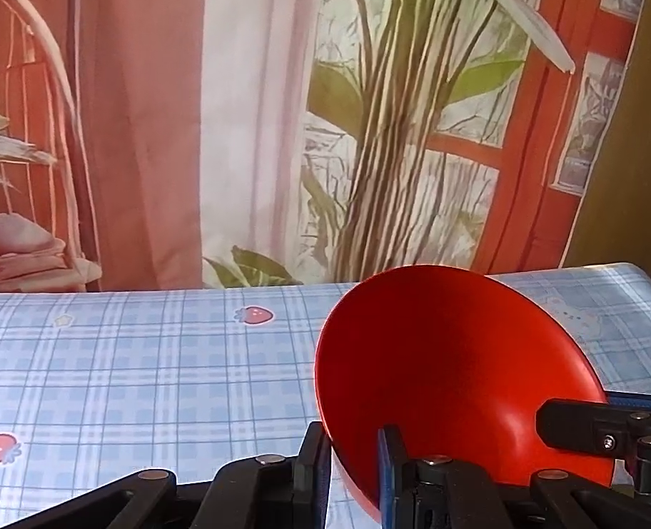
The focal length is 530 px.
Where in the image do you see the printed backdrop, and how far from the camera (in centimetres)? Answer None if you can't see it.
column 218, row 77, 40.7 centimetres

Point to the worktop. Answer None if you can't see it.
column 76, row 384

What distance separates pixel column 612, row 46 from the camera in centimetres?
40.4 centimetres

